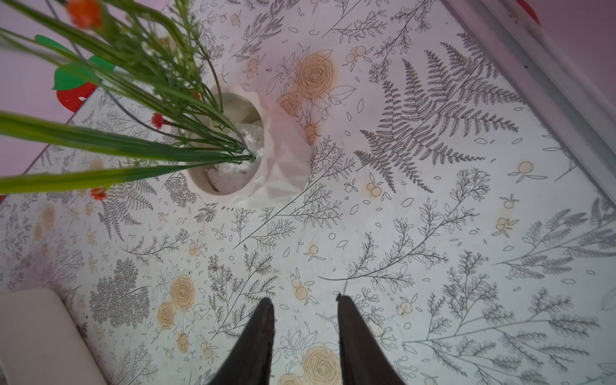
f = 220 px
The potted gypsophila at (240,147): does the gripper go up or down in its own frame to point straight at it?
Up.

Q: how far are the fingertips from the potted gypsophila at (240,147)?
0.118 meters.

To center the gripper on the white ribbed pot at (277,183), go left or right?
Left.

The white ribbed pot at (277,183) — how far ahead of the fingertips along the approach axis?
0.086 meters.

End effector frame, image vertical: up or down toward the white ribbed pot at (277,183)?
Up.

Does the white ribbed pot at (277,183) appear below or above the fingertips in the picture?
Above.

